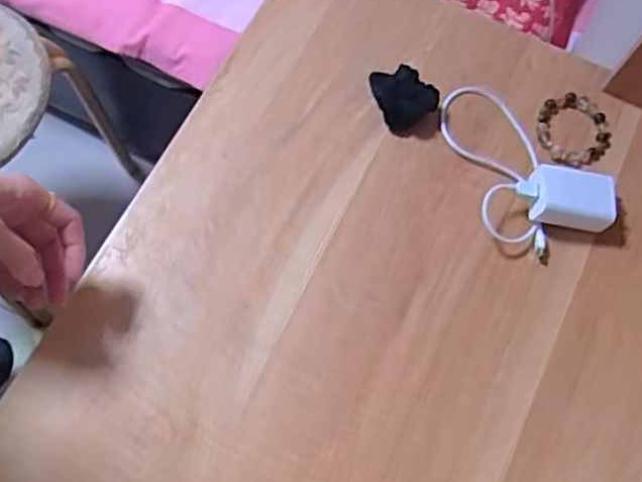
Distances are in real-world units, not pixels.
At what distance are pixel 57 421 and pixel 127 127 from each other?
942mm

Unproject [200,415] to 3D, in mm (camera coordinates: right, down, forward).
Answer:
(-90, 129, 495)

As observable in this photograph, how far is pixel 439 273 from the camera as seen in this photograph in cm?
54.9

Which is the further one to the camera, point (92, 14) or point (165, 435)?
point (92, 14)

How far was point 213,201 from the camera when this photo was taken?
56.1 cm

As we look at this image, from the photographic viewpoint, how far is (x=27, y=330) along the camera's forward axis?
122.8 centimetres

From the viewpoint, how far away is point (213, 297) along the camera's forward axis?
1.746 feet

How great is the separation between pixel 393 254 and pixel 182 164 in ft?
0.64

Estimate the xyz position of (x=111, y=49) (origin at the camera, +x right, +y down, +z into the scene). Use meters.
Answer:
(-0.322, -0.294, 1.020)

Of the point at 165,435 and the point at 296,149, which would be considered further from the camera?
the point at 296,149

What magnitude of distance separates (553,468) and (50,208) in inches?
15.88

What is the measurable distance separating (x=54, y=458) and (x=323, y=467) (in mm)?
195

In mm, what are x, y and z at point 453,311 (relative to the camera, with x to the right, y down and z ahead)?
(103, 56, 539)

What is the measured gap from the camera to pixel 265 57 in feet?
1.98

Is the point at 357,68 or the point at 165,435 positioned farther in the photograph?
the point at 357,68

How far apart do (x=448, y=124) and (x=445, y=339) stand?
19.4cm

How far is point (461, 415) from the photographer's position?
510mm

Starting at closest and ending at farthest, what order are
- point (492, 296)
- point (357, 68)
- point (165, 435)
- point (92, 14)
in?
point (165, 435)
point (492, 296)
point (357, 68)
point (92, 14)

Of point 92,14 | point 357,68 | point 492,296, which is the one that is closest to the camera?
point 492,296

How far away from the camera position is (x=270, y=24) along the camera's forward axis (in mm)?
619

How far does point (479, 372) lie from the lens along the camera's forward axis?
0.52m

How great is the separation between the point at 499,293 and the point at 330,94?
0.22m

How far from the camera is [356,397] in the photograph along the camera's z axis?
0.51m
